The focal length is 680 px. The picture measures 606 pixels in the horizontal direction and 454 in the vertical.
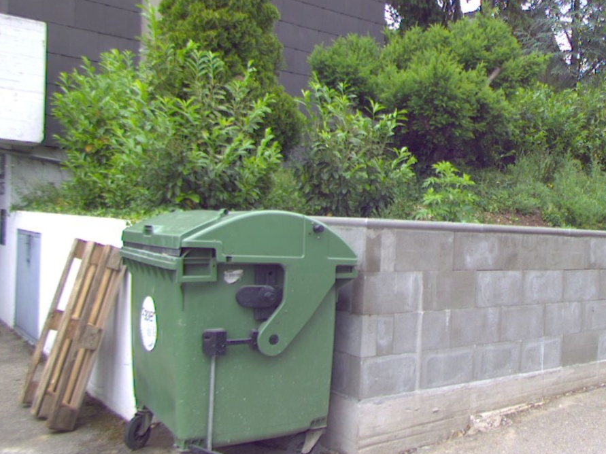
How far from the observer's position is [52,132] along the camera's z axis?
346 inches

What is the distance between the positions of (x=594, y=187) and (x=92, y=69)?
263 inches

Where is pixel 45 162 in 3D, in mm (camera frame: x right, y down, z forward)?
(-3061, -756, 8891)

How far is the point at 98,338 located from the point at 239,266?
1.60 m

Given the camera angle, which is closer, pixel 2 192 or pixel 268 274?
pixel 268 274

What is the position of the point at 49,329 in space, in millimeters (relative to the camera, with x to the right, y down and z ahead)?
(-1810, 728, 5276)

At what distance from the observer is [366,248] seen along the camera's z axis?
408cm

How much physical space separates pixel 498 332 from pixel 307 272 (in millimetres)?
1735

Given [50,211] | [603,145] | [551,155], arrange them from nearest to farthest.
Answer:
[50,211], [551,155], [603,145]

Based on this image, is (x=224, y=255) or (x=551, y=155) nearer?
(x=224, y=255)

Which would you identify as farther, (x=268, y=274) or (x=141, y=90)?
(x=141, y=90)

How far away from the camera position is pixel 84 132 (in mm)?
7340

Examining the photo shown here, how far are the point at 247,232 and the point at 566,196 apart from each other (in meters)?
5.02

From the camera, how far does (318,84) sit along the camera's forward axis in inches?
237

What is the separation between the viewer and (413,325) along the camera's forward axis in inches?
167

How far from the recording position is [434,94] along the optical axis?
681 centimetres

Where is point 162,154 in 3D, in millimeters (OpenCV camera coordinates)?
(-949, -482, 4937)

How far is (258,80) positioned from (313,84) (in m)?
0.46

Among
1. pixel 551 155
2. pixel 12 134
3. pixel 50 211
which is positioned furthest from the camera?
pixel 551 155

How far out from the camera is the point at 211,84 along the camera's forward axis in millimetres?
5528

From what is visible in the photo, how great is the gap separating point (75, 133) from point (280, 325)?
4.40 meters

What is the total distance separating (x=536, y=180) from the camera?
8235 millimetres

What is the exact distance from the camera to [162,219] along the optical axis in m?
4.16
